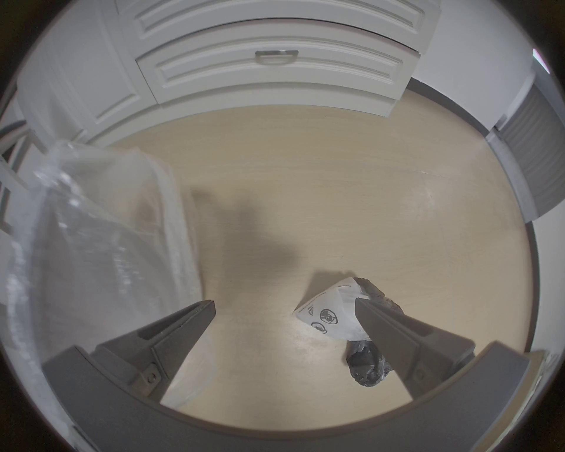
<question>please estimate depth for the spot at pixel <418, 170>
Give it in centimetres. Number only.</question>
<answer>32.9</answer>
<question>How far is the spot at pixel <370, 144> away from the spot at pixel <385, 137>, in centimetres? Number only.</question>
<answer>9.0</answer>
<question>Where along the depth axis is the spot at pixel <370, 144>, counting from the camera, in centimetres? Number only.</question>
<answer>35.4</answer>
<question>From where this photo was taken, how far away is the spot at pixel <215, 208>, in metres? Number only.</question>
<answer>0.283</answer>
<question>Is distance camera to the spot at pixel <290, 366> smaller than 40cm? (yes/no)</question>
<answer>Yes</answer>
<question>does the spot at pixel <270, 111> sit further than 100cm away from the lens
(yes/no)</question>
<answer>No</answer>
